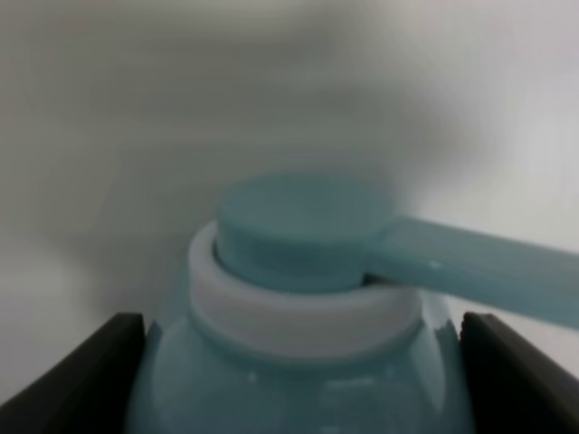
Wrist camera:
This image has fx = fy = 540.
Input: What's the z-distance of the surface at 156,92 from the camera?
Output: 14.0 cm
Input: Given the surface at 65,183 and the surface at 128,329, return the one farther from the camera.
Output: the surface at 65,183
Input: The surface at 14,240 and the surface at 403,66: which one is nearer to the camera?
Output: the surface at 403,66
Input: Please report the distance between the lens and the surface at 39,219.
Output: 15.4 cm
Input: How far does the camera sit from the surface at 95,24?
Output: 13.4 cm
